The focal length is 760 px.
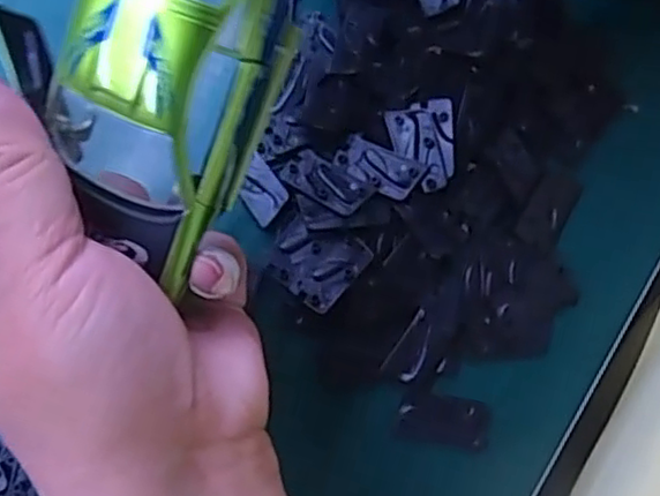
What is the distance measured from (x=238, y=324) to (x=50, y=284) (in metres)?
0.063

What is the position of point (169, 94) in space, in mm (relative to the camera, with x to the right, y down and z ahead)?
(-38, -37, 180)

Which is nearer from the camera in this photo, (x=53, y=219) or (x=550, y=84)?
(x=53, y=219)

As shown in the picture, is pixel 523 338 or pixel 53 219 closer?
pixel 53 219

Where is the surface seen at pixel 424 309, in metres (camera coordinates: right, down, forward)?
(0.035, 0.023, 0.287)

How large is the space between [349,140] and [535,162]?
0.244ft

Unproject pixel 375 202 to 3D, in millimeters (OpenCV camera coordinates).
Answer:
(17, -17, 292)

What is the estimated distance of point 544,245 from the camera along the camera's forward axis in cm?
29.4

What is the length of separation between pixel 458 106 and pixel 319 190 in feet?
0.209

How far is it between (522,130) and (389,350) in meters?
0.101

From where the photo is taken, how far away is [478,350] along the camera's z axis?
0.289m

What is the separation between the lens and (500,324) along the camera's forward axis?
0.950ft

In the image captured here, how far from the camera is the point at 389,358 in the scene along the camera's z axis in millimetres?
286

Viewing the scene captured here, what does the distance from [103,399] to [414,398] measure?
5.47 inches

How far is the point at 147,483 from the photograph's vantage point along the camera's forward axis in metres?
0.180

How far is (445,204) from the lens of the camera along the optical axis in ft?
0.954

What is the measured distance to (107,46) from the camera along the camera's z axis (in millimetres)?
180

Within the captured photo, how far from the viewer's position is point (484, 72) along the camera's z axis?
301 mm

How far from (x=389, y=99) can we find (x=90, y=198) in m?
0.139

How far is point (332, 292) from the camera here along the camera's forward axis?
282mm
